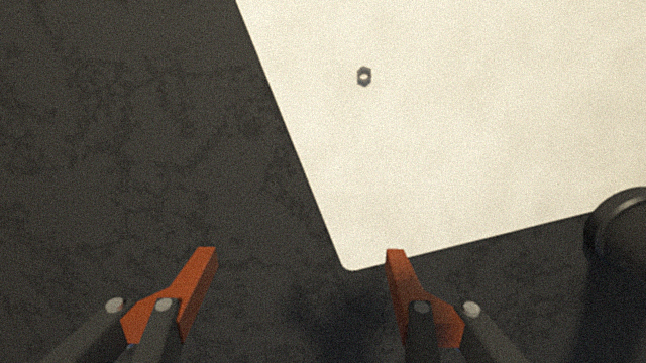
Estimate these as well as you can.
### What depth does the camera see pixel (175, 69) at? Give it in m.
0.317 meters

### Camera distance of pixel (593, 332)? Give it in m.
0.414 meters

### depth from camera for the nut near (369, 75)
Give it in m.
0.302 meters

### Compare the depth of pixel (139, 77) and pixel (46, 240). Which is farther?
pixel (46, 240)

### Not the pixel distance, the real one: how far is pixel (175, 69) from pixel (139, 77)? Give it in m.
0.037 meters

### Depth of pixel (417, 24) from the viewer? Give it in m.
0.290 meters

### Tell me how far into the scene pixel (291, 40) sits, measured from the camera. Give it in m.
0.301 meters

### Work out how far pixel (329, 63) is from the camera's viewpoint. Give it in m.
0.307 meters

